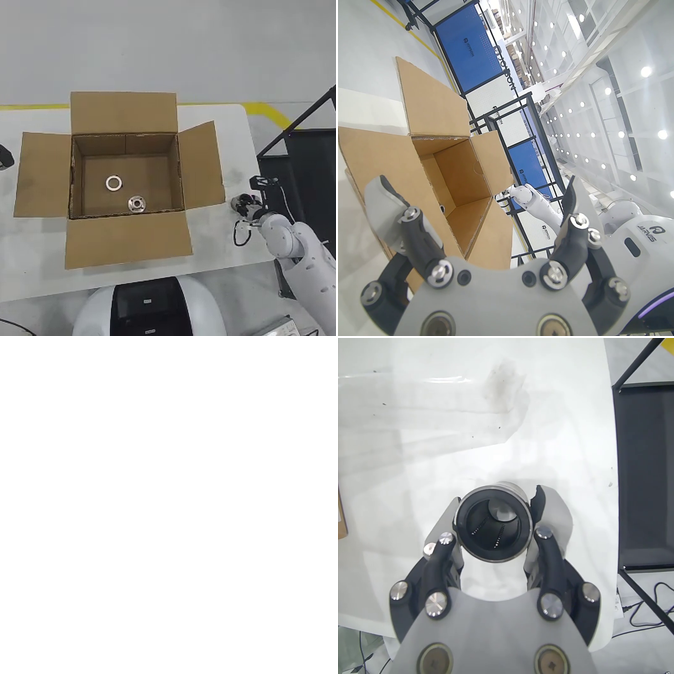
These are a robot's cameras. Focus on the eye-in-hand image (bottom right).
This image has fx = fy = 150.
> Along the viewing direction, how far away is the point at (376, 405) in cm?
15.7
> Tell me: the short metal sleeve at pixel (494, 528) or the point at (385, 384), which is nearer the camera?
short metal sleeve at pixel (494, 528)
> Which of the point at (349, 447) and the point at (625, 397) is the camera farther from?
point at (625, 397)
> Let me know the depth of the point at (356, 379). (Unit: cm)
15.3
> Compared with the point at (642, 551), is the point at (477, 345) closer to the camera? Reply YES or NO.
YES
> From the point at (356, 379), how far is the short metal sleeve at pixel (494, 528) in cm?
24.9
